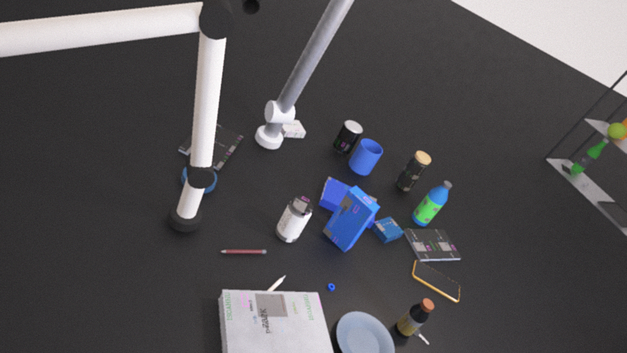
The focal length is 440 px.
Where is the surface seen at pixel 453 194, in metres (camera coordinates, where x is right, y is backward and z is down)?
(0.562, -1.746, 0.071)

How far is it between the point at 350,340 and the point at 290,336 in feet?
0.567

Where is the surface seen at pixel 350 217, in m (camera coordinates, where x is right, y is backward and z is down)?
(0.101, -1.199, 0.113)

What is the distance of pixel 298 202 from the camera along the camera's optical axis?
1134 mm

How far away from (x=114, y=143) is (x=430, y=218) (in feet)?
3.325

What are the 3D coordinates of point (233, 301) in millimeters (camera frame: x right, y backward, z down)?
(-174, -947, 271)

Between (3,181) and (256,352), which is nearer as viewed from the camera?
(256,352)

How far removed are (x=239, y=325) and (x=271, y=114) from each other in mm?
701

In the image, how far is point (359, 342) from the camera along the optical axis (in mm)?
1038

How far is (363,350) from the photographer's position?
102.7 centimetres

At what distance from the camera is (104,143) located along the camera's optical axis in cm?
118.8

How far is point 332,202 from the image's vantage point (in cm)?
135.0

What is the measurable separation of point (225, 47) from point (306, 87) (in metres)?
0.392

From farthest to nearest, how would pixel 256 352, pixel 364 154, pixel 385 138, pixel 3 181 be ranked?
pixel 385 138, pixel 364 154, pixel 3 181, pixel 256 352

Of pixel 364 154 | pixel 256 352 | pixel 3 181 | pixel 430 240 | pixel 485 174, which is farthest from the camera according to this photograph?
pixel 485 174

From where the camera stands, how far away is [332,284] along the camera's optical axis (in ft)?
3.713

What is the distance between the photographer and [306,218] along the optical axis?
113.4 cm

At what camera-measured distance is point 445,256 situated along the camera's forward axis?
1.405 meters

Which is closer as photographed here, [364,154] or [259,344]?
[259,344]

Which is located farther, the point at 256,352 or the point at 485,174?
the point at 485,174

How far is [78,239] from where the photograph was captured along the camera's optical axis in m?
0.948

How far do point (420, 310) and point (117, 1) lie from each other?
1674mm

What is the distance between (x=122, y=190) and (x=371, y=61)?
174.6 centimetres
